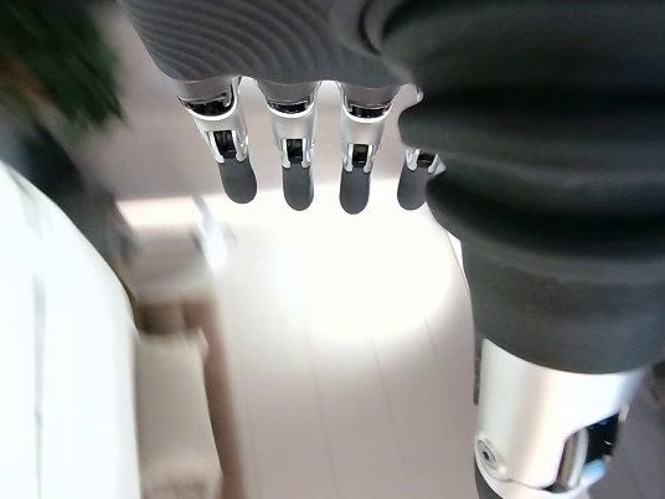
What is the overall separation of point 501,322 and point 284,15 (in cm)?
6.9

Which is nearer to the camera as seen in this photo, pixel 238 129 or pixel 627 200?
pixel 627 200

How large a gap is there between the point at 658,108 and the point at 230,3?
67mm

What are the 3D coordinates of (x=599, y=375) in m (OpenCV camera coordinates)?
(0.046, 0.022, 0.067)

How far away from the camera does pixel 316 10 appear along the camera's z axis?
0.072 meters

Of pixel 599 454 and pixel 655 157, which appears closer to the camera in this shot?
pixel 655 157

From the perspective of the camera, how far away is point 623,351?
0.211 ft

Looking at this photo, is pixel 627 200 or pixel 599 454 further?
pixel 599 454

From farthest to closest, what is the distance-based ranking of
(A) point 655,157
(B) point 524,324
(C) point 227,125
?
(C) point 227,125
(B) point 524,324
(A) point 655,157

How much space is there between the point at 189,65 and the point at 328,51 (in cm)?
3.2

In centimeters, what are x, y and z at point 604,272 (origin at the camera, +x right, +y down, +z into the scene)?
(3.8, 0.3, 5.6)

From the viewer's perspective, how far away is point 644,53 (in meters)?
0.047

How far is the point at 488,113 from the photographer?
5.7cm

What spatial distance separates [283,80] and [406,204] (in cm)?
8.9

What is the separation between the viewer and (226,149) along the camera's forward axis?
154 millimetres

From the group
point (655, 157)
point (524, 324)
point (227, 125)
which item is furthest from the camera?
point (227, 125)

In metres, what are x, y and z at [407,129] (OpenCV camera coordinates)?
(0.013, -0.020, 0.070)

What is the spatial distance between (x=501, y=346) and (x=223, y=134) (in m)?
0.118

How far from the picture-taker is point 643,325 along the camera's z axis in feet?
0.203

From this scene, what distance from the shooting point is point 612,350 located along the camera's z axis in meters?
0.064

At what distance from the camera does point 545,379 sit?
2.82 inches

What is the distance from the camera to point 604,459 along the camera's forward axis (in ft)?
0.259
